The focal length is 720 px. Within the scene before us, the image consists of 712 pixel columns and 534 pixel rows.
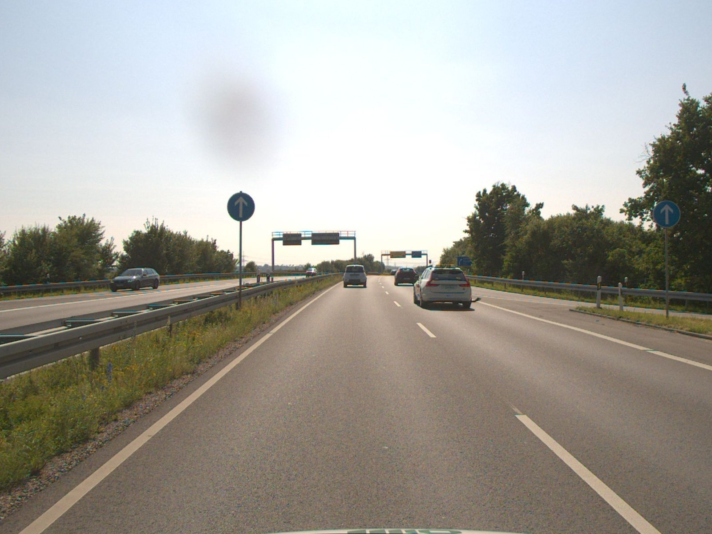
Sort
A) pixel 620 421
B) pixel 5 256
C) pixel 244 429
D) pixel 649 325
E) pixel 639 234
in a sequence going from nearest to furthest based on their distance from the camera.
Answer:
pixel 244 429
pixel 620 421
pixel 649 325
pixel 639 234
pixel 5 256

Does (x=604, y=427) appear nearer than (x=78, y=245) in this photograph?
Yes

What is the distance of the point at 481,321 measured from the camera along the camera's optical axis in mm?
19343

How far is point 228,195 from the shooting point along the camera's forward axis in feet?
64.6

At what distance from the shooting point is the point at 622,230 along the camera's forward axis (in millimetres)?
44127

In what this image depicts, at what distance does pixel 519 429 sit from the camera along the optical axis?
6813mm

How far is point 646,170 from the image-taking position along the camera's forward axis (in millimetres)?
36278

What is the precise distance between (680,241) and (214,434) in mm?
32734

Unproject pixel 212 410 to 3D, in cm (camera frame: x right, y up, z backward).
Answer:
(-148, -141, -743)

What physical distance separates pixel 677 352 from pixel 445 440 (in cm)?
843

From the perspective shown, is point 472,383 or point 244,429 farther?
point 472,383

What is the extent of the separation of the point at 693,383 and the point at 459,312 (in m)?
14.2

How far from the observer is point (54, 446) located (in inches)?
223

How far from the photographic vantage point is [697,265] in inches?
1327

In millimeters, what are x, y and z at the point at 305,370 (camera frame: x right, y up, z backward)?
(-734, -1426, -10429)

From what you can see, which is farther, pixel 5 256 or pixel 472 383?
pixel 5 256

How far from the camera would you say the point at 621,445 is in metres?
6.19

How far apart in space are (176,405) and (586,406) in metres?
4.43

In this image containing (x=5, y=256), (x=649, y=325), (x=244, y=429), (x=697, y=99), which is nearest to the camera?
(x=244, y=429)

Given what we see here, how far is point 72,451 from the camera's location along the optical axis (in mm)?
5996

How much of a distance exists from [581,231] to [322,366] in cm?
3811

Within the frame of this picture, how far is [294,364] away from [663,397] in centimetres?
514

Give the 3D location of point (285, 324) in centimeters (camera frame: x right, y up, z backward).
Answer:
(-176, -137, -1803)
